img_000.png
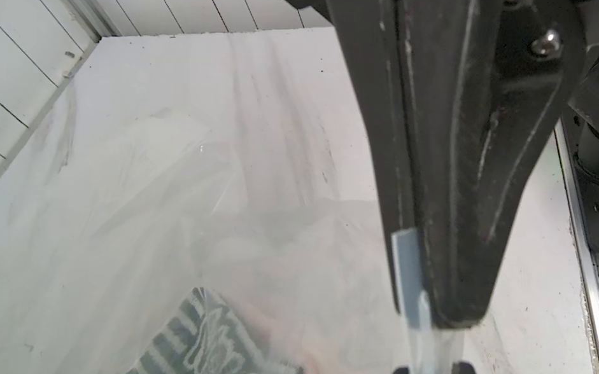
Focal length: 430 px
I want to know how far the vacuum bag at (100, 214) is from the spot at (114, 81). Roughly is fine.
roughly 22 centimetres
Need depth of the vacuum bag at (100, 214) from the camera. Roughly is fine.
roughly 57 centimetres
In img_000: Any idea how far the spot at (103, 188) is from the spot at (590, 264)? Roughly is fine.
roughly 55 centimetres
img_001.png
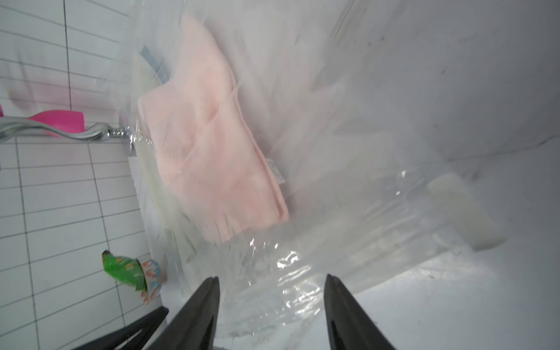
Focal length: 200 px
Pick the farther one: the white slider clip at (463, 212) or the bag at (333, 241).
the bag
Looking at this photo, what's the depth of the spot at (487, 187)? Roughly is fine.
roughly 12 centimetres
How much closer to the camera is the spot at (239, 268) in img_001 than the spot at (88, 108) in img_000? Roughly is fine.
37 centimetres
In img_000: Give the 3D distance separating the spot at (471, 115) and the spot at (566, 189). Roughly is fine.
roughly 41 centimetres
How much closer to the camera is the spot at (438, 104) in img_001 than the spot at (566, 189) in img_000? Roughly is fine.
27 centimetres
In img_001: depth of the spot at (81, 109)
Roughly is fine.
roughly 67 centimetres
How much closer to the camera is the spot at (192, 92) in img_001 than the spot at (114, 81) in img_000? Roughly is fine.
40 centimetres
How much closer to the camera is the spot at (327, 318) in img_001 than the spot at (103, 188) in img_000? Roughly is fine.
49 centimetres
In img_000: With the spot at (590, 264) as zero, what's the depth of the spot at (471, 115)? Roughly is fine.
roughly -29 centimetres
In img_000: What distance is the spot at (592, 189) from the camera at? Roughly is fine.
roughly 38 centimetres
